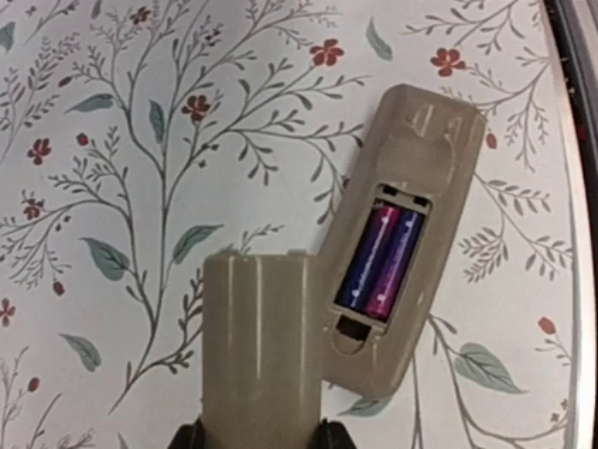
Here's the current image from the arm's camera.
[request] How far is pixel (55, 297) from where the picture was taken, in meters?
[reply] 0.212 m
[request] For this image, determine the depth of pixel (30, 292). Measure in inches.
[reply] 8.5 in
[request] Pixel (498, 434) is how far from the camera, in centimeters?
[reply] 17.1 cm
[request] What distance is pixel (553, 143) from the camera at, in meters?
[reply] 0.208 m
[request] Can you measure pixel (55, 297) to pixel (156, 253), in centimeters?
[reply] 5.7 cm
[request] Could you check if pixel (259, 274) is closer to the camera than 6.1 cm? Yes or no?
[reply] no
